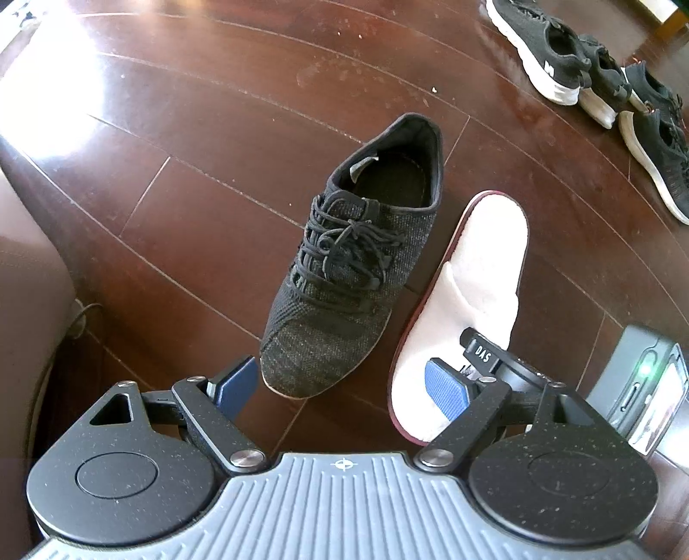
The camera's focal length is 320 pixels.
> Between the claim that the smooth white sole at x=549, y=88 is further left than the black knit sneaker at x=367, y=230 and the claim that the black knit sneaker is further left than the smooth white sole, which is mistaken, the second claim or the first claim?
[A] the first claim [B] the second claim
[A] the first claim
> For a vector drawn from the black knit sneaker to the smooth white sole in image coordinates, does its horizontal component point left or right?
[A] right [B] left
[A] right
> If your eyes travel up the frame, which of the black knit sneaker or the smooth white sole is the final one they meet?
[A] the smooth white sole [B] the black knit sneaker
[A] the smooth white sole
